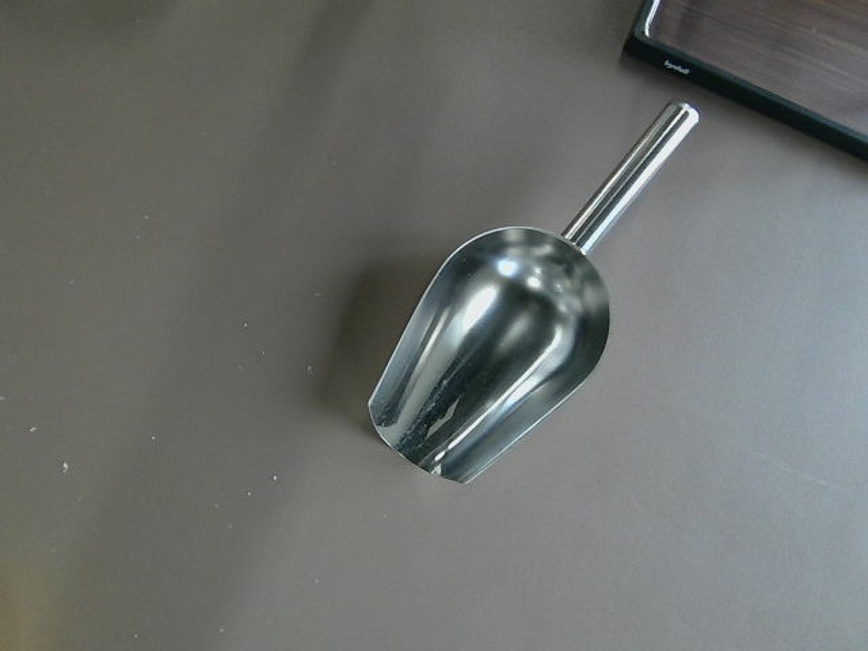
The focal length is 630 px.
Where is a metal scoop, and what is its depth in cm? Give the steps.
Position in the image: (505, 335)
Edges: (418, 465), (620, 163)
Size in pixels = sqrt((620 - 418)^2 + (465 - 163)^2) = 363 px
True size ≈ 19.3 cm
Distance from the camera = focal length * true size / size in pixels = 630 * 19.3 / 363 = 33.5 cm
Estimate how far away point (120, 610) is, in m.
0.337
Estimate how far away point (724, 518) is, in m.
0.364
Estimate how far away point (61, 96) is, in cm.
35.3
